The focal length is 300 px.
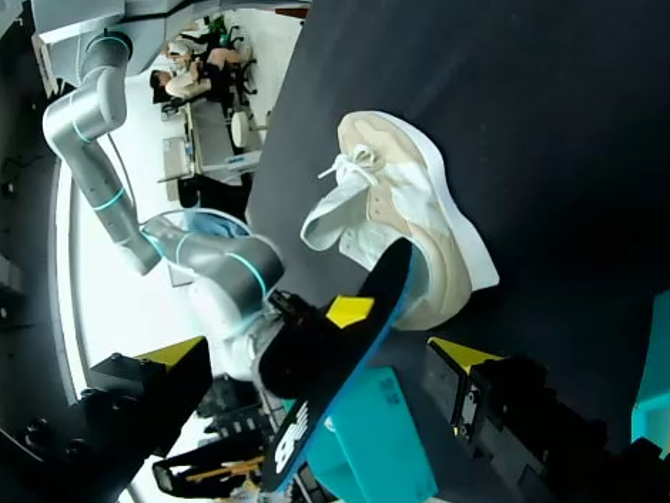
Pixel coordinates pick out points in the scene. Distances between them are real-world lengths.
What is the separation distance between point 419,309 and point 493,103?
0.212 metres

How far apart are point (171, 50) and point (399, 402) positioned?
16.228ft

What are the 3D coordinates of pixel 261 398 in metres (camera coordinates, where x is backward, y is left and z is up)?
(-2.463, 0.647, -1.350)

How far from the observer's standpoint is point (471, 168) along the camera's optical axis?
0.945ft

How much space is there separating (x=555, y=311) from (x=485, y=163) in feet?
0.540

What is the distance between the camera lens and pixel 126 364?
63mm

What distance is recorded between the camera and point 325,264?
648mm

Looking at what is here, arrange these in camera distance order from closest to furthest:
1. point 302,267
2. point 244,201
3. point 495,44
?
point 495,44 → point 302,267 → point 244,201

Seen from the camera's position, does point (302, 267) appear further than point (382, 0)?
Yes

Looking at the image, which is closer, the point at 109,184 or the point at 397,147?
the point at 397,147

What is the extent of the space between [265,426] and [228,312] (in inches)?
101.96

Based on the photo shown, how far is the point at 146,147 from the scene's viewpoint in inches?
132.37

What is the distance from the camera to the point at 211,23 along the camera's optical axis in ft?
12.507

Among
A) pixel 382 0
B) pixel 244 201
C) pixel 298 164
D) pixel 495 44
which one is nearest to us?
pixel 495 44

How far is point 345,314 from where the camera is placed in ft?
0.888

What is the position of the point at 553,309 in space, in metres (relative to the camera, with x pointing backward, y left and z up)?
(-0.232, -0.212, -0.060)

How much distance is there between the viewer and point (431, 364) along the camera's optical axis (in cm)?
9.6

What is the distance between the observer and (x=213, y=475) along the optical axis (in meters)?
1.775

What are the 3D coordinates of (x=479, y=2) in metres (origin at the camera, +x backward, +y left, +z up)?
(-0.200, -0.154, 0.247)

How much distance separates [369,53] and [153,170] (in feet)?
12.753

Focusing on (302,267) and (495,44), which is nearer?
(495,44)

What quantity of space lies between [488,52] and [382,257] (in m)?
0.242

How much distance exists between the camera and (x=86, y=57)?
402 mm
